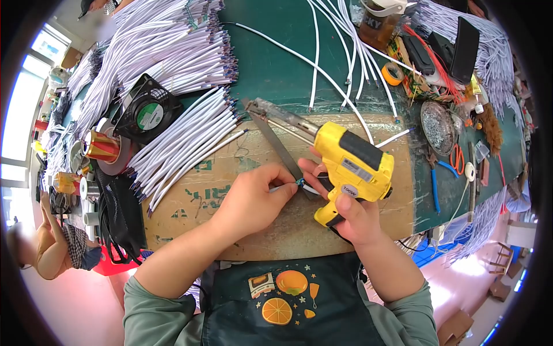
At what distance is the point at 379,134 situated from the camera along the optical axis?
29.8 cm

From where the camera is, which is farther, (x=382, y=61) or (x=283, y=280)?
(x=382, y=61)

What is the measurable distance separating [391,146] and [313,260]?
26.5 centimetres

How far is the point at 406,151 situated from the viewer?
0.292 meters

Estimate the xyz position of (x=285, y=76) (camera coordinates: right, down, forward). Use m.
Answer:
(0.028, -0.197, 0.324)

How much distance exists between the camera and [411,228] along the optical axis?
281 mm

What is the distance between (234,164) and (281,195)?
0.397ft

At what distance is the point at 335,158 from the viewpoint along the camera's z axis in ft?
0.527

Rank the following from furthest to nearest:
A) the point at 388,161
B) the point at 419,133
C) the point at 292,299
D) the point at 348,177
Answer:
the point at 419,133
the point at 292,299
the point at 348,177
the point at 388,161

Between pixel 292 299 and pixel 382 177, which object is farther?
pixel 292 299

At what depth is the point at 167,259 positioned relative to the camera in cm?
20.0

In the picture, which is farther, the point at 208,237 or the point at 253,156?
the point at 253,156

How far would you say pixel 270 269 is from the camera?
0.271m

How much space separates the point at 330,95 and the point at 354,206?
0.791 ft

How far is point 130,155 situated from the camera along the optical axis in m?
0.297

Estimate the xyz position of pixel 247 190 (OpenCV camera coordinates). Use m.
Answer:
(-0.030, 0.022, 0.219)

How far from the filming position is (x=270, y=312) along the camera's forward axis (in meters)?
0.179

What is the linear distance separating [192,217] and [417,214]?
47.1cm

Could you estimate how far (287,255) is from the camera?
0.976 ft

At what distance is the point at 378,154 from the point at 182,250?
261mm

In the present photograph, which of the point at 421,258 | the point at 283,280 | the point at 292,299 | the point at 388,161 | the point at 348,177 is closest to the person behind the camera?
the point at 388,161

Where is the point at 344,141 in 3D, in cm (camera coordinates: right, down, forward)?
(6.4, -2.8, 14.7)

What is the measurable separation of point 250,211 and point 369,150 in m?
0.149
